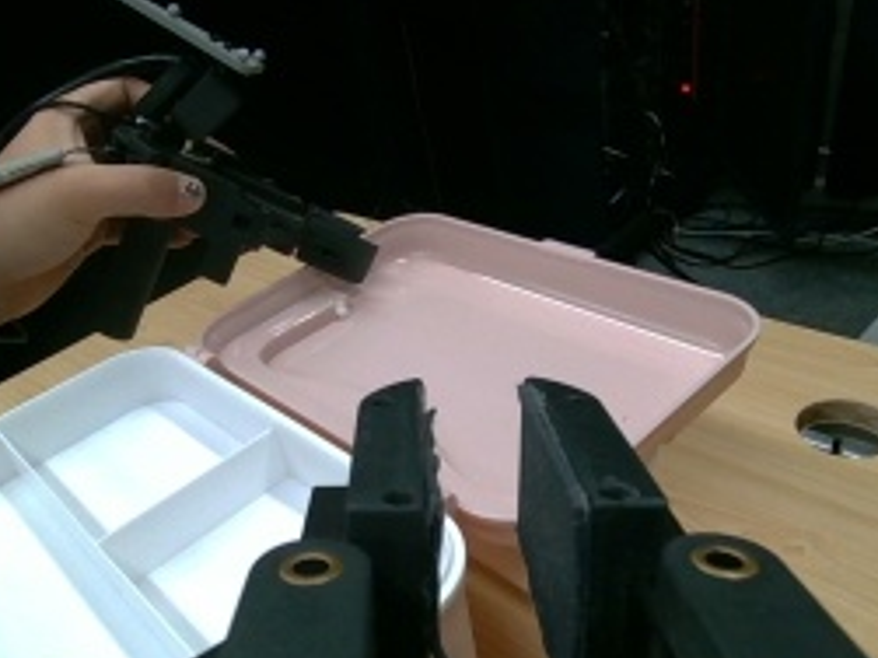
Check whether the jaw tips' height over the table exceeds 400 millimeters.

No

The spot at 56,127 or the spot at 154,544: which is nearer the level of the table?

The spot at 154,544

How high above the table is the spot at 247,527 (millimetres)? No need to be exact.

Around 104 millimeters

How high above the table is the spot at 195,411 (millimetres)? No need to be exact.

Around 109 millimeters

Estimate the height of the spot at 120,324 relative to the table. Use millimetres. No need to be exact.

Around 114 millimeters

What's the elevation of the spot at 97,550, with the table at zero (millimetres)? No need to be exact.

Around 124 millimeters

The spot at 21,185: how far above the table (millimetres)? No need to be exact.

Around 210 millimeters

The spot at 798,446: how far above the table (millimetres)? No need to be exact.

Around 0 millimeters

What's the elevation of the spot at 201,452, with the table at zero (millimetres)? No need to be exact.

Around 106 millimeters

